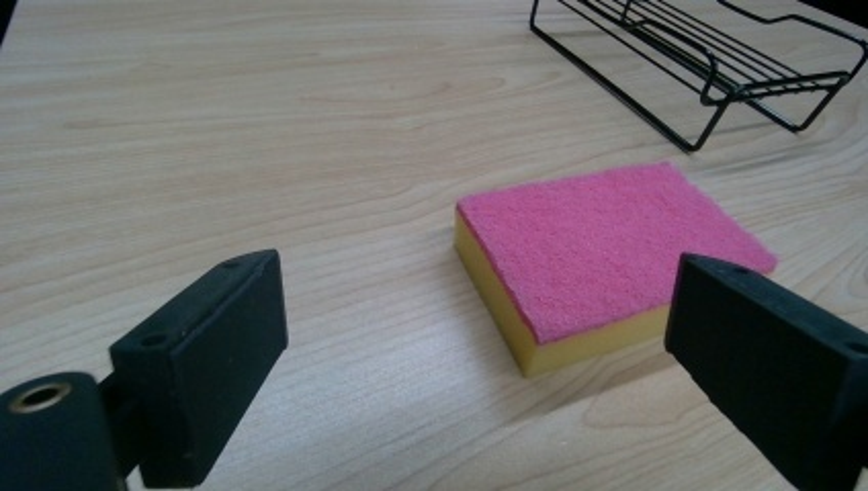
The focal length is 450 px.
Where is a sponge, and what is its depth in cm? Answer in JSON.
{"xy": [570, 244], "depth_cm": 17.1}
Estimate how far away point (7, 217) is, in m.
0.182
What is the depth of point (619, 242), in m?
0.175
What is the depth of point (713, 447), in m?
0.151
